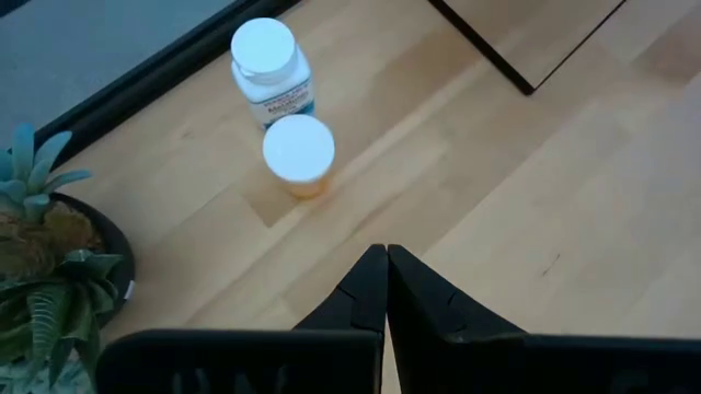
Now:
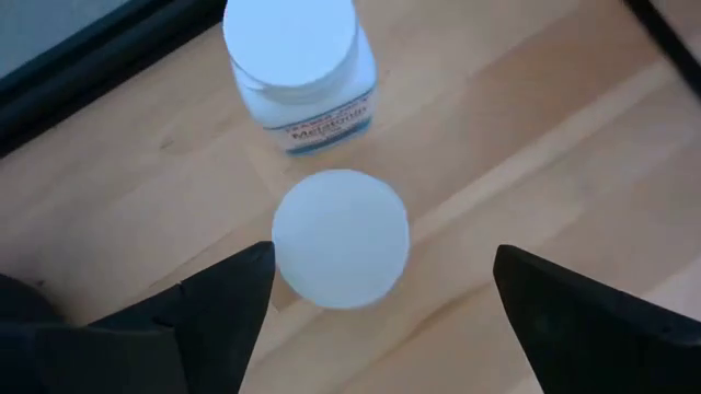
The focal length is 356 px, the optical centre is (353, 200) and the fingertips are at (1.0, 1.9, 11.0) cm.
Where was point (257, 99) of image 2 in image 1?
[247, 83]
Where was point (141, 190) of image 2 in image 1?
[172, 163]
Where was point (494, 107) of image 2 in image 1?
[390, 92]
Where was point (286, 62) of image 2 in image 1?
[262, 61]
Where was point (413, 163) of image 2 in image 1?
[343, 129]
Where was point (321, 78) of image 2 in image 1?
[280, 68]
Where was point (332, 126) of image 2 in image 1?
[290, 104]
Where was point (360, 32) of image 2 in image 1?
[298, 46]
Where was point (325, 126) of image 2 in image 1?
[286, 103]
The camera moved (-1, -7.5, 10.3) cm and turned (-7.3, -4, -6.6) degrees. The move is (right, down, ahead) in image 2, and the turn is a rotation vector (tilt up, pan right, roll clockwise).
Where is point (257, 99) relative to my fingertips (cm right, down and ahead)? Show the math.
In image 1: (247, 83)
Lens distortion: small
Without the rotation = (247, 83) rotated by (7.3, 4, 6.6) degrees = (286, 22)
Disparity in y = 22 − 99 = -77 px
Pixels from centre = 22 − 200 = -178 px
Depth = (focal length × move down − pixels from centre × move ahead) / disparity = (356 × (-7.5) − (-178) × 10.3) / (-77) = (-2670 − (-1833.4)) / (-77) = -836.6 / (-77) = 10.9 cm
Right of the camera = (x − centre x) × depth / focal length = (257 − 353) × 10.9 / 356 = -2.9 cm
Down from the camera = (y − centre y) × depth / focal length = (99 − 200) × 10.9 / 356 = -3.1 cm
From the fingertips = (right, down, depth) − fingertips = (-2.9, -3.1, 10.9) − (1.0, 1.9, 11.0) = (-3.9, -5.0, -0.1) cm
Would closing now pinch that exact spot? no
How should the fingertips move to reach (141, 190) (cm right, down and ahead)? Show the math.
In image 1: (172, 163)
Lens distortion: small
Without the rotation = (172, 163) rotated by (7.3, 4, 6.6) degrees = (206, 99)
Disparity in y = 99 − 190 = -91 px
Pixels from centre = 99 − 200 = -101 px
Depth = (focal length × move down − pixels from centre × move ahead) / disparity = (356 × (-7.5) − (-101) × 10.3) / (-91) = (-2670 − (-1040.3)) / (-91) = -1629.7 / (-91) = 17.9 cm
Right of the camera = (x − centre x) × depth / focal length = (141 − 353) × 17.9 / 356 = -10.7 cm
Down from the camera = (y − centre y) × depth / focal length = (190 − 200) × 17.9 / 356 = -0.5 cm
From the fingertips = (right, down, depth) − fingertips = (-10.7, -0.5, 17.9) − (1.0, 1.9, 11.0) = (-11.7, -2.4, 6.9) cm
Would closing now pinch that exact spot? no
